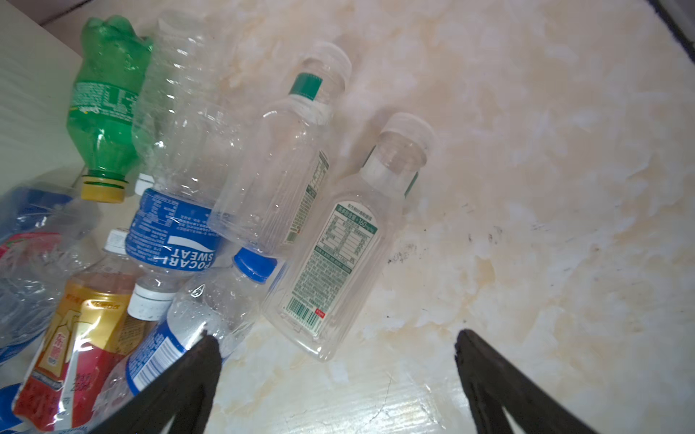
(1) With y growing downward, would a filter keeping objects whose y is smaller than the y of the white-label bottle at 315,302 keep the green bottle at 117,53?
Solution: Yes.
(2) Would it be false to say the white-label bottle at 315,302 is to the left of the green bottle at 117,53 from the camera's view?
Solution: Yes.
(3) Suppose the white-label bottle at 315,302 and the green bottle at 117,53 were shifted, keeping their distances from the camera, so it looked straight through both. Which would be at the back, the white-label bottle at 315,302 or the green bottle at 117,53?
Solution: The green bottle.
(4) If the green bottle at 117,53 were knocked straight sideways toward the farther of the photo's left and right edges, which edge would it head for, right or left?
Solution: Right.
